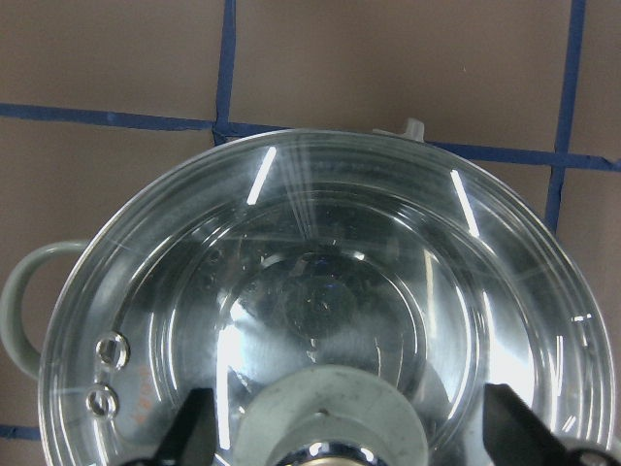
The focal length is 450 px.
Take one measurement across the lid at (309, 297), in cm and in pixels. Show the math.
Actual size: about 22.4 cm
Opposite edges: (59, 299), (591, 295)
Size in pixels = sqrt((591 - 59)^2 + (299 - 295)^2) = 532 px
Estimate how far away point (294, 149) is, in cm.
19.0
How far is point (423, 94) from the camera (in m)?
0.312
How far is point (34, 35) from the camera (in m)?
0.309
